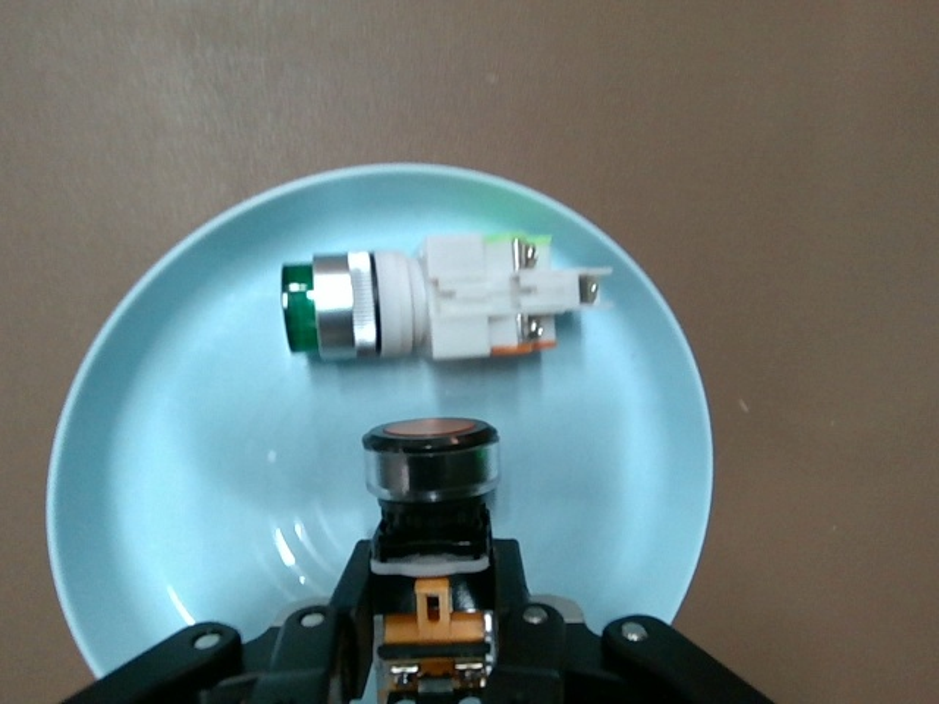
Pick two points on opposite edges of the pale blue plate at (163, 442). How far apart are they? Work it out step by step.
Physical size ≈ 17.6 cm
Opposite edges: (57, 436), (698, 377)
Size in the image = √((698 − 57)² + (436 − 377)²) = 644 px
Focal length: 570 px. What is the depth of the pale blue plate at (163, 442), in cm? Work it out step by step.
Distance = focal length × physical size ÷ size in the image = 570 × 17.6 ÷ 644 = 15.6 cm
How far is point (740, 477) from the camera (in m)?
0.204
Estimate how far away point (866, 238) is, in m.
0.207
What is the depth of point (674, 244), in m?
0.190
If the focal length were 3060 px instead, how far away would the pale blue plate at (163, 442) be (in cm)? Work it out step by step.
Distance = focal length × physical size ÷ size in the image = 3060 × 17.6 ÷ 644 = 83.6 cm
